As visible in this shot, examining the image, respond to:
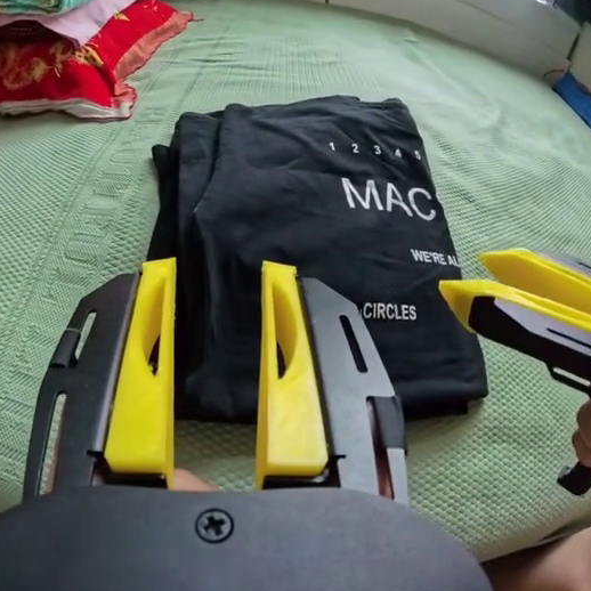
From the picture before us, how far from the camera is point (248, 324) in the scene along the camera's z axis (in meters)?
0.243

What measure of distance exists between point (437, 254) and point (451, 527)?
269 mm

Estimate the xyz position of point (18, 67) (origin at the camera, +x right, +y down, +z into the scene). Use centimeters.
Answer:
(-47.3, -42.2, 33.7)

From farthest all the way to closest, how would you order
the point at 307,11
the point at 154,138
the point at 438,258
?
the point at 307,11 > the point at 154,138 > the point at 438,258

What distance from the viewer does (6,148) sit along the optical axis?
33.2 cm

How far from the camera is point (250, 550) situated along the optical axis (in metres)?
0.046

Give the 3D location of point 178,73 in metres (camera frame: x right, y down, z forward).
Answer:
(-0.213, -0.449, 0.520)

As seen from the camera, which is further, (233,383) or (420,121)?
(420,121)

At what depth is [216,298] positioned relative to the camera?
0.780 feet

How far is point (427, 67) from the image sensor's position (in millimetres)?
800

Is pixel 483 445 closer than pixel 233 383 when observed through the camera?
No

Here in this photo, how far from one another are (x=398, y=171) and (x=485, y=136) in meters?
0.410

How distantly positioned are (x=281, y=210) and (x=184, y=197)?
3.54 inches

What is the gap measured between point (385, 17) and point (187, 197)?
1.544 m

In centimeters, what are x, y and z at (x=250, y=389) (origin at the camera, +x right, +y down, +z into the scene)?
(-3.2, 7.0, 23.3)

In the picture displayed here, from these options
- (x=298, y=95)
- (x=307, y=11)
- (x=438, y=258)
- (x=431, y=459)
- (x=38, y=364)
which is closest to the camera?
(x=38, y=364)

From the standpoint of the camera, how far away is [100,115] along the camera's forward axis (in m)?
0.401

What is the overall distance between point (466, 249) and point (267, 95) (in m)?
0.411

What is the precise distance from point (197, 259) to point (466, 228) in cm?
35.4

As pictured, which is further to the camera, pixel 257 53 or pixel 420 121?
pixel 257 53

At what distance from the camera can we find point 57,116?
390mm

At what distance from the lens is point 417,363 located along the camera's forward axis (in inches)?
11.17

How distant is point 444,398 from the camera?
27.9cm
